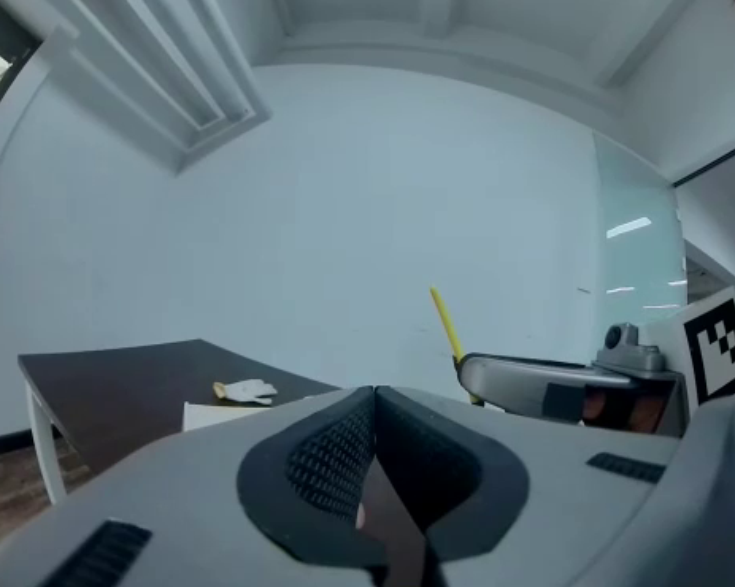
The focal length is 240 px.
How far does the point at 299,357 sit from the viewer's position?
1.11 meters

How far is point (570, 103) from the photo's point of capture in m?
1.27

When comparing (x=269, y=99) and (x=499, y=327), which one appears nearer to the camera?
(x=499, y=327)

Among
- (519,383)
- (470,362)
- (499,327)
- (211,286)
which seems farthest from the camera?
(211,286)

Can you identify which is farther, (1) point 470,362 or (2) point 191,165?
(2) point 191,165

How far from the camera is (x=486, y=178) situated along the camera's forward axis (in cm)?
111.1

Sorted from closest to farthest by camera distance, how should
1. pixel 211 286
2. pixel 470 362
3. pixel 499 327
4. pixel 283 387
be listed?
pixel 470 362 → pixel 283 387 → pixel 499 327 → pixel 211 286

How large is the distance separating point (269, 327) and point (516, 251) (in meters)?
1.29

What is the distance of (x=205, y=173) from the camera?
1.22m

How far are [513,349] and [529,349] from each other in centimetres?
9.3

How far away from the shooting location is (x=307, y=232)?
1.15 m

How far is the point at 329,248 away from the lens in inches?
44.55

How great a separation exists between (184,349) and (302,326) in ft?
1.79

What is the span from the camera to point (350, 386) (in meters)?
1.09

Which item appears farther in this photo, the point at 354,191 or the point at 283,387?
the point at 354,191

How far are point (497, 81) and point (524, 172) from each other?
1.00 meters

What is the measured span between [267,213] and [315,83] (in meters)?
0.97

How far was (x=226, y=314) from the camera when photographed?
1.14 metres

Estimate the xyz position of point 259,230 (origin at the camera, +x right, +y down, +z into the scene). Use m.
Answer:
(-0.564, -0.321, 1.163)

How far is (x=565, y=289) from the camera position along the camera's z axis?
3.459 ft

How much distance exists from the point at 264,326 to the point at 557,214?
1.68 m

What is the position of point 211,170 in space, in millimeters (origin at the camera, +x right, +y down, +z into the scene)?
(-964, -739, 1216)

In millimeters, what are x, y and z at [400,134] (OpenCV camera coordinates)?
(183, -883, 1154)
